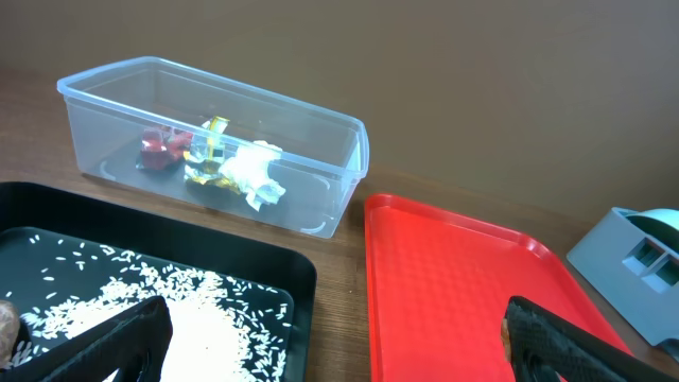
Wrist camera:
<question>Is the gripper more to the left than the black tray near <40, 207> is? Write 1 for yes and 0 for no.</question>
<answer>0</answer>
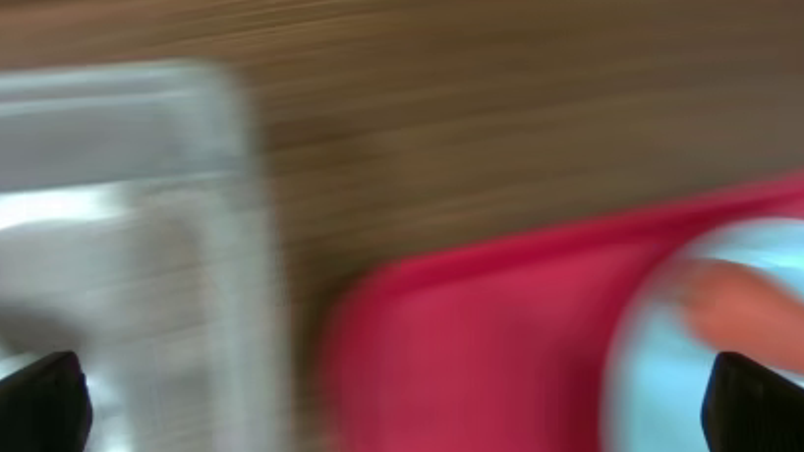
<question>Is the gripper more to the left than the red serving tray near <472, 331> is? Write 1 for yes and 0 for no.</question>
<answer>1</answer>
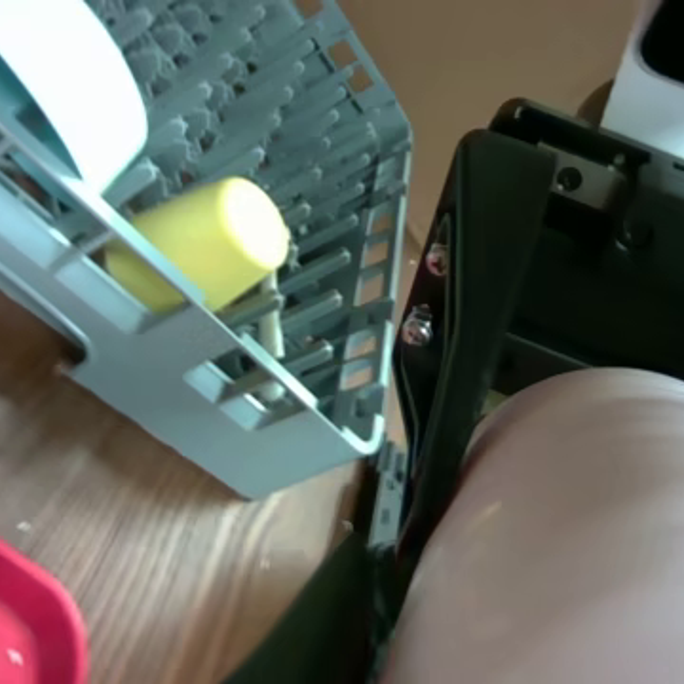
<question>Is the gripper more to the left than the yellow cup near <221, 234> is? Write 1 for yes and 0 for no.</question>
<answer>0</answer>
